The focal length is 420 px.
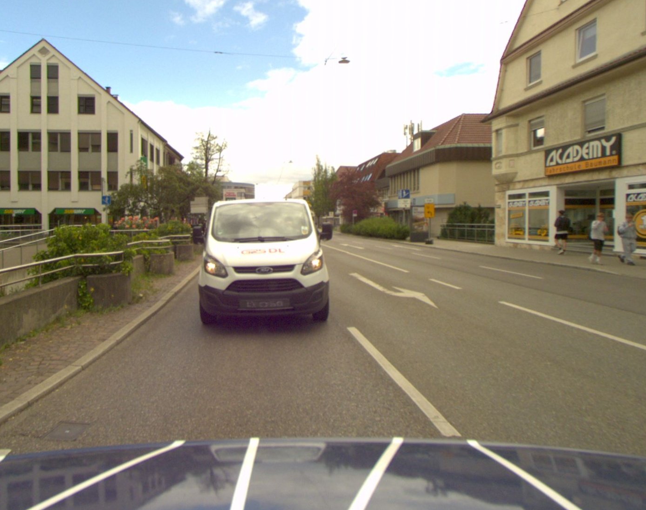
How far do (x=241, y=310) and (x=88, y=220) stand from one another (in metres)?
35.9

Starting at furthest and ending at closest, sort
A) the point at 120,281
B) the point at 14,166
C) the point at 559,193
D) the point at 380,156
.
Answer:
1. the point at 380,156
2. the point at 14,166
3. the point at 559,193
4. the point at 120,281

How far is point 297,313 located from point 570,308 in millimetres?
5394

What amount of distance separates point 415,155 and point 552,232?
83.8ft

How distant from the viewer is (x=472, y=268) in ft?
50.3

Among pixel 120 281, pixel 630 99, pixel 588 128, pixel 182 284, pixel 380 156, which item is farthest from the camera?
pixel 380 156

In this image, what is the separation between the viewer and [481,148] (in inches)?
1530

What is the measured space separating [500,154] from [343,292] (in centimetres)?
1815

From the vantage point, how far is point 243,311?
571cm

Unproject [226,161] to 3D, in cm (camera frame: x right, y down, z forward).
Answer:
(-1345, -1276, 5573)

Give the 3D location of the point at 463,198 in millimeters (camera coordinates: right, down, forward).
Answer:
(11772, -5082, 39487)

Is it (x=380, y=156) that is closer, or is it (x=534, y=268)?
(x=534, y=268)

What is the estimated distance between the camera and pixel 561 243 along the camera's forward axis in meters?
19.2

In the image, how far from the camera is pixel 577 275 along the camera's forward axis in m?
14.4

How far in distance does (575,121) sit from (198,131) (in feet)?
155

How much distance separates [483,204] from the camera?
39797 mm

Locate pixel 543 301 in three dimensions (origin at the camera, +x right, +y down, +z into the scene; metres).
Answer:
(4.19, 0.87, 9.26)

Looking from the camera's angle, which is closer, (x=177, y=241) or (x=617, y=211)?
(x=177, y=241)

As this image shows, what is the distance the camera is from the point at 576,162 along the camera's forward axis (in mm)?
19421

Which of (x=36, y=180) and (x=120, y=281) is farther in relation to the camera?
(x=36, y=180)

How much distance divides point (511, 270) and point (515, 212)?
1089 cm

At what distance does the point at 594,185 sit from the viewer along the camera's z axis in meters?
18.9

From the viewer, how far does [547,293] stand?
1033cm
